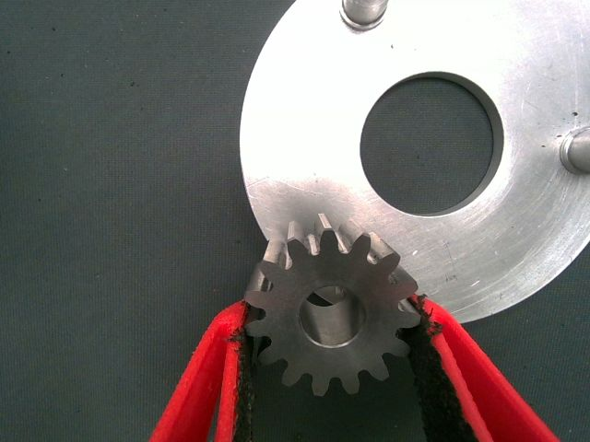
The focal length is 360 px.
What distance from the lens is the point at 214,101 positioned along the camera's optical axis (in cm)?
13.1

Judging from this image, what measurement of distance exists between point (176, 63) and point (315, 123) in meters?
0.06

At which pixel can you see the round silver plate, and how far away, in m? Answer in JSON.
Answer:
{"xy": [303, 121], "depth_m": 0.126}

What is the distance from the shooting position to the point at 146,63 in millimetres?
129

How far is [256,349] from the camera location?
89 millimetres

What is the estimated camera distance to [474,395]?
0.07 meters

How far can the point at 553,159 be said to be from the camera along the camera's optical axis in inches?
4.92

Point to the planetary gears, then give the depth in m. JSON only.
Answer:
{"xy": [327, 308], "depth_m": 0.099}

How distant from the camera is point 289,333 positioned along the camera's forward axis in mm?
83

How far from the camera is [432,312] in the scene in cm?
8.2

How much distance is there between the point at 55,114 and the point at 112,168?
0.03 m

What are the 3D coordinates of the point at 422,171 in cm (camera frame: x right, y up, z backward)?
(4.8, 2.1, -13.4)

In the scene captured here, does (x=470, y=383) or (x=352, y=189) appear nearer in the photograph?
(x=470, y=383)

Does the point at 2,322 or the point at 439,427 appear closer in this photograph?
the point at 439,427

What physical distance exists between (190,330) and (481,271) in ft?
0.39

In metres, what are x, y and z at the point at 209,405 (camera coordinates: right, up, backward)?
(-0.018, -0.037, -0.074)

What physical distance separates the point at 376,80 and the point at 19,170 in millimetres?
140

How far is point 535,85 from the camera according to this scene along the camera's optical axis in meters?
0.12
